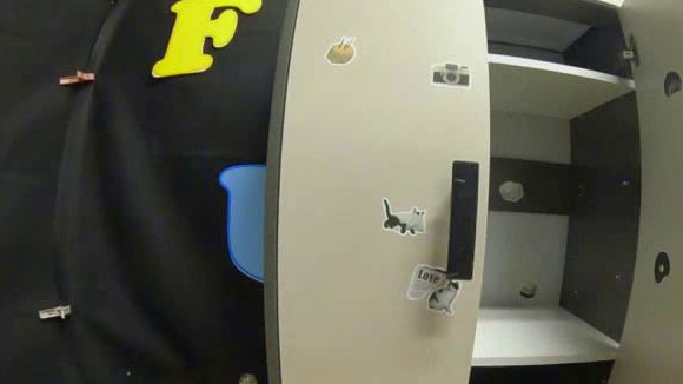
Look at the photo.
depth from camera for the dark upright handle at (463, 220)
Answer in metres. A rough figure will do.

0.39 metres

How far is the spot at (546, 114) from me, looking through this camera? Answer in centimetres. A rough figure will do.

66 centimetres

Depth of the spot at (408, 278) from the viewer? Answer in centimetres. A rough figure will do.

43 centimetres

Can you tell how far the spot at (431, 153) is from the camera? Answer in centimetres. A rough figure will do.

43 centimetres

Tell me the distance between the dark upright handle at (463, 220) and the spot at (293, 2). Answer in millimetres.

405 millimetres

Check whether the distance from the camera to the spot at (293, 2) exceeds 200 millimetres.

yes

